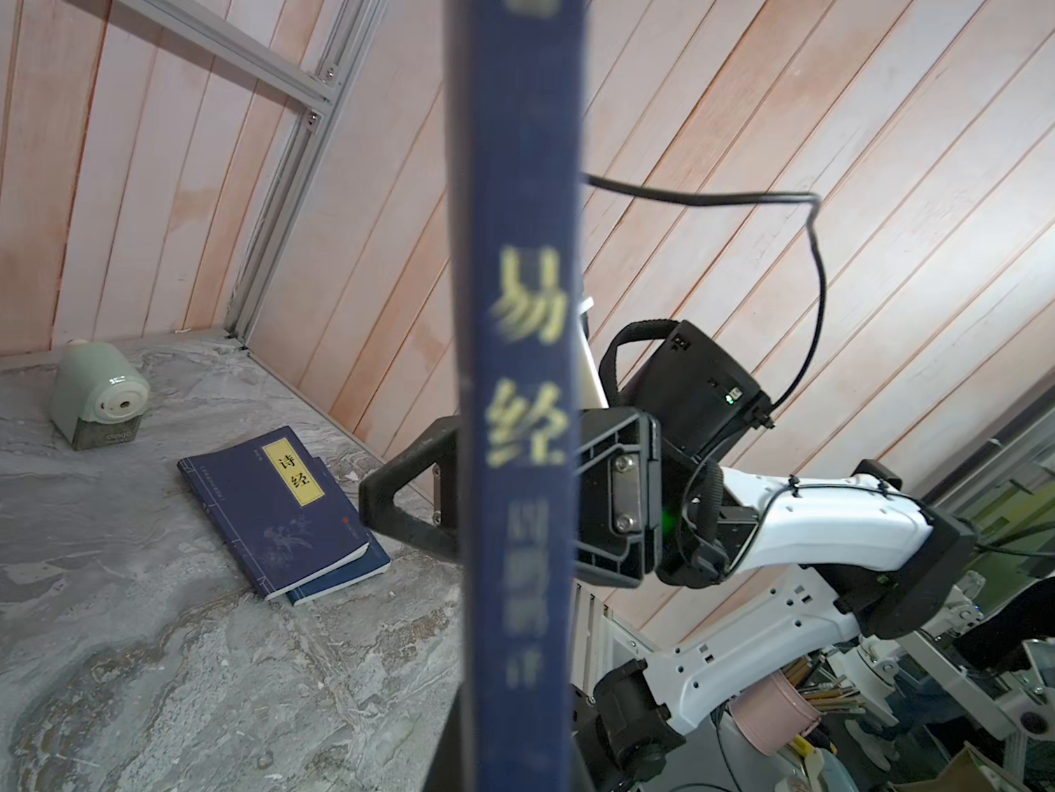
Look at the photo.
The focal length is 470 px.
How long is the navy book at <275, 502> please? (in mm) 182 mm.
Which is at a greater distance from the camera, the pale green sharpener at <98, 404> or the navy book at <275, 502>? The navy book.
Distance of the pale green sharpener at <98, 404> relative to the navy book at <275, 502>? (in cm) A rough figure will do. 18 cm.
